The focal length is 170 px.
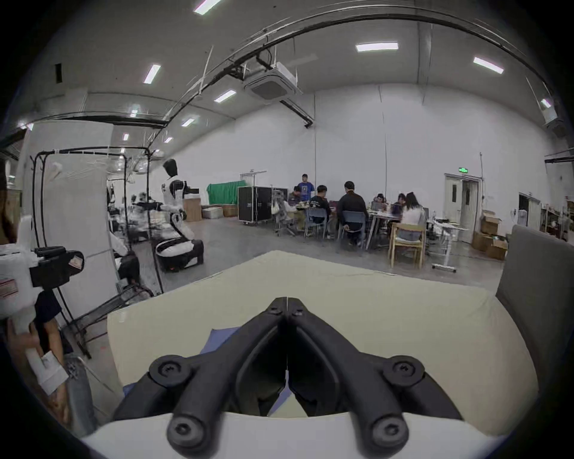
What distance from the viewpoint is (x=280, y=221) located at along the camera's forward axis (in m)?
4.247

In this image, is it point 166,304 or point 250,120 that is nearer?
point 166,304

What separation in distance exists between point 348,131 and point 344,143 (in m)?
0.481

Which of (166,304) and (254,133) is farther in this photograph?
(254,133)

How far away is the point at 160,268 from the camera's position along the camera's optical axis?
2.030 metres

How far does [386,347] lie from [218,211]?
25.337 feet

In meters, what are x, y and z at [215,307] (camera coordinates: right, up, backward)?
(-0.350, -0.380, -0.735)

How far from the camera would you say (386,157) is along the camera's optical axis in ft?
15.261

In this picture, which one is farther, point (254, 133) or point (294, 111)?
point (254, 133)

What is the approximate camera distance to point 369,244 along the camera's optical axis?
355.6 centimetres

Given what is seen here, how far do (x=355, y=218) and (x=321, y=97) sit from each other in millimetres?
5664

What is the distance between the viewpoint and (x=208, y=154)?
31.322ft

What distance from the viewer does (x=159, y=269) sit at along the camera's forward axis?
203.1 centimetres

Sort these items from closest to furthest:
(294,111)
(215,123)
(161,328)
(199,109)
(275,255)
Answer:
(161,328), (275,255), (294,111), (199,109), (215,123)

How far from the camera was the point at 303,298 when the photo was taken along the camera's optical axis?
2.804 ft

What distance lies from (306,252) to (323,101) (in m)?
5.978

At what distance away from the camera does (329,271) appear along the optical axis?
1182mm

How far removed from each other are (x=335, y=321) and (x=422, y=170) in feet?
19.016

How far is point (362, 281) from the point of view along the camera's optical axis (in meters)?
1.019

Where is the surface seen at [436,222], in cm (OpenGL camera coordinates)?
(282.1, 15.0, -241.1)

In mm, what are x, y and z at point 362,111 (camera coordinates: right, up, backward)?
(2682, 4221, -4694)

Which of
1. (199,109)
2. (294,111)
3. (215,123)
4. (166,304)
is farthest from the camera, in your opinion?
(215,123)

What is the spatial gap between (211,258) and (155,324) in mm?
2268
